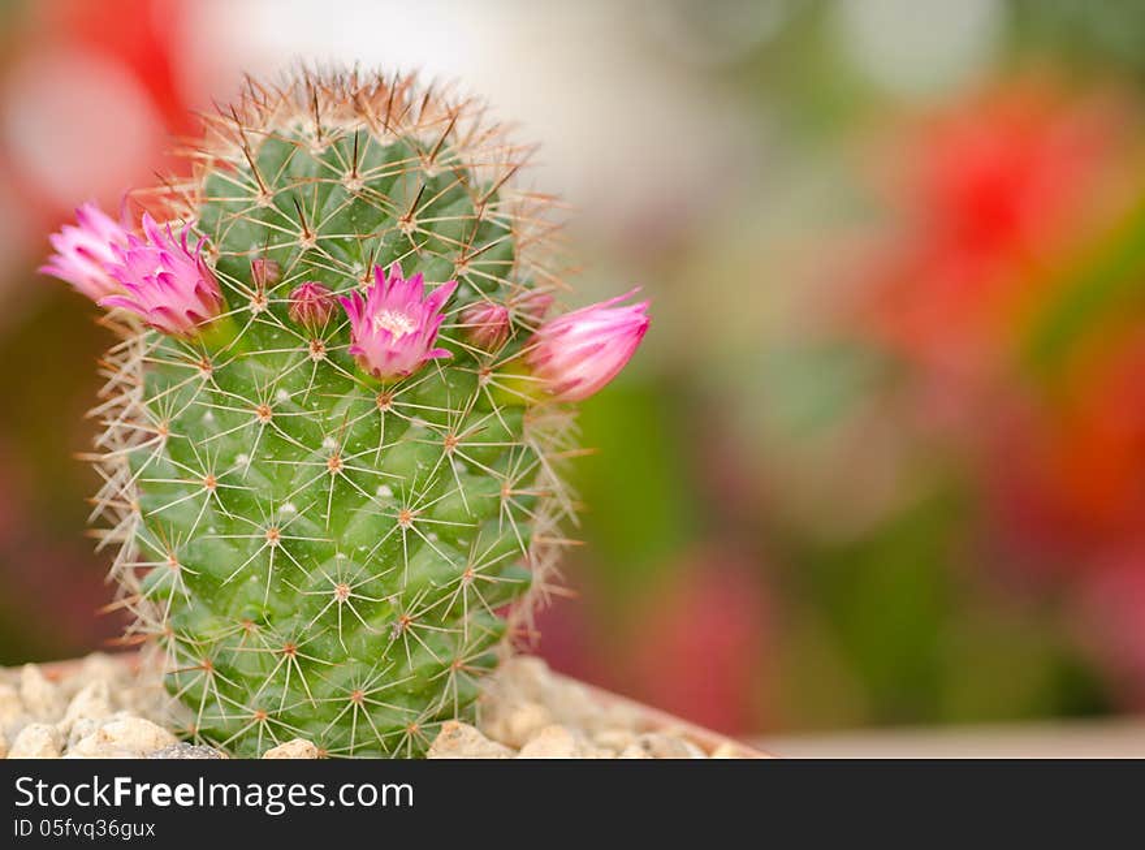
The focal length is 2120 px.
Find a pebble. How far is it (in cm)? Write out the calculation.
Position in the image: (122, 740)
Edges: (69, 749), (172, 734)
Size in the image = sqrt((172 - 69)^2 + (749 - 734)^2) = 104 px
Actual size: about 1.1 cm
Depth = focal length * actual size / size in the image = 2120 * 1.1 / 104 = 22.4 cm
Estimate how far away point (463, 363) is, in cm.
23.3
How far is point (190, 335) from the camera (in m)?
0.229
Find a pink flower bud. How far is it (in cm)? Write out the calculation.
Position in the image: (164, 281)
Edges: (117, 245), (208, 320)
Size in the image = sqrt((208 - 117)^2 + (320 - 245)^2) = 118 px
Actual size: about 1.3 cm
Depth = focal length * actual size / size in the image = 2120 * 1.3 / 118 = 23.4 cm
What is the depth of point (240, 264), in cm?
23.1
